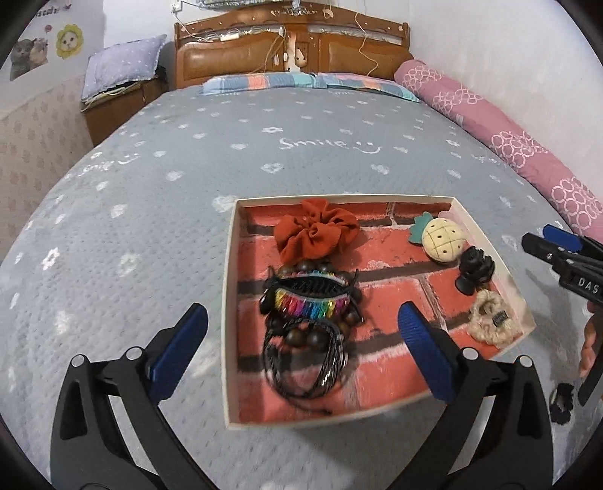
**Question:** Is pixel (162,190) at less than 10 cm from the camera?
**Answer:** No

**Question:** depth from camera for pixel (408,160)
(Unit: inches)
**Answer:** Roughly 18.6 in

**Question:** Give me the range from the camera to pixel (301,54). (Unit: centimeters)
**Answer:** Roughly 122.9 cm

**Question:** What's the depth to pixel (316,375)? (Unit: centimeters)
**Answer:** Roughly 16.9 cm

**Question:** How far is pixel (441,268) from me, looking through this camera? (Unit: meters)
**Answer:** Roughly 0.251 m

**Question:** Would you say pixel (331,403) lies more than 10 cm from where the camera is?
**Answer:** Yes

